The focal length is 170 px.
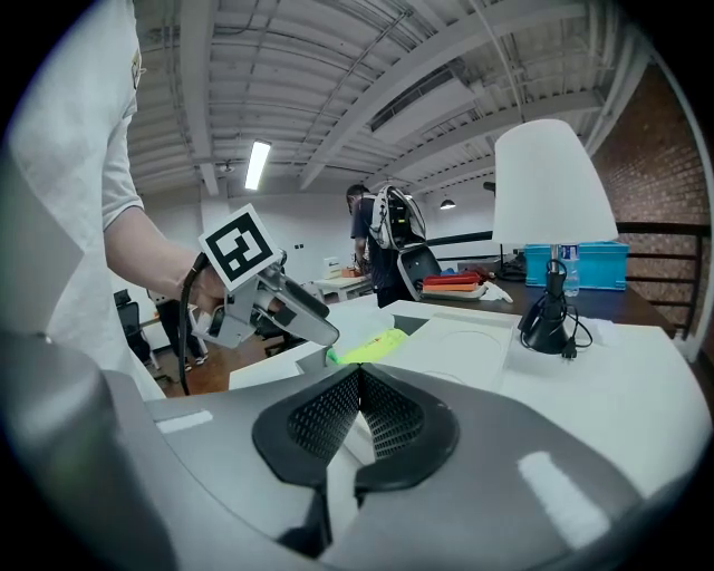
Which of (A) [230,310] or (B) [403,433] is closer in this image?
(B) [403,433]

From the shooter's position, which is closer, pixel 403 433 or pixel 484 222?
pixel 403 433

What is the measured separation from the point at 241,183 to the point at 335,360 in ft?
13.671

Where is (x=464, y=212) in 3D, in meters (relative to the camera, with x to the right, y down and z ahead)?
(3.155, -2.101, 4.334)

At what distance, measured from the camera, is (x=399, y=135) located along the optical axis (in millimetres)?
2044

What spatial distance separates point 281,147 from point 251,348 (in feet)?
10.725

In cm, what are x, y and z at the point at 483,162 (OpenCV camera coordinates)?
(325.7, -315.3, 323.2)

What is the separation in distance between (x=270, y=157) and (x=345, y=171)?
69.65 inches

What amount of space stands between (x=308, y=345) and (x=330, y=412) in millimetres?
387

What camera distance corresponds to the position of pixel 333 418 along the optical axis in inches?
2.92

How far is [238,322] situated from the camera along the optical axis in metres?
0.163

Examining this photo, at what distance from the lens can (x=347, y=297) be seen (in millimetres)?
1387

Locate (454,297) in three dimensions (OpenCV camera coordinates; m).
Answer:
(0.335, 0.051, 0.542)

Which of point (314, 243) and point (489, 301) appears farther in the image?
point (314, 243)

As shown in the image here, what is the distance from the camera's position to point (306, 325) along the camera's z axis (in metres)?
0.185

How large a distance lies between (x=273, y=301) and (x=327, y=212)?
424.2 centimetres

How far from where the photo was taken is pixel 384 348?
25.0cm

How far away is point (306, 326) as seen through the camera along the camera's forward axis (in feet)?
0.608

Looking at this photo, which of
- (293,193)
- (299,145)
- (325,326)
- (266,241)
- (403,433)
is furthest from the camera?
(293,193)

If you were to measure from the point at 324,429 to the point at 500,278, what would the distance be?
89.5 cm

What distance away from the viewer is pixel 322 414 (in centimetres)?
6.8

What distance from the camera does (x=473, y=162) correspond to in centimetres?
340.8

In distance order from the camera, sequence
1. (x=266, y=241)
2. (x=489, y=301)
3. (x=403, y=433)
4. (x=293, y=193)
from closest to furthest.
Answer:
(x=403, y=433) → (x=266, y=241) → (x=489, y=301) → (x=293, y=193)
